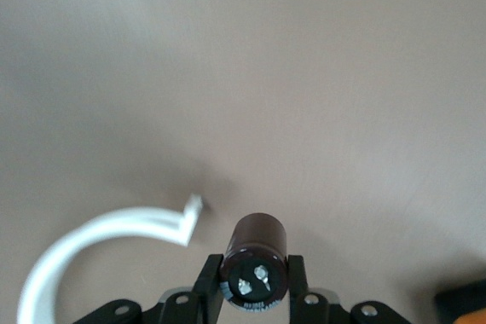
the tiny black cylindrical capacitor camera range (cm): 14.1
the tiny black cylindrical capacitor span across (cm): 2.7
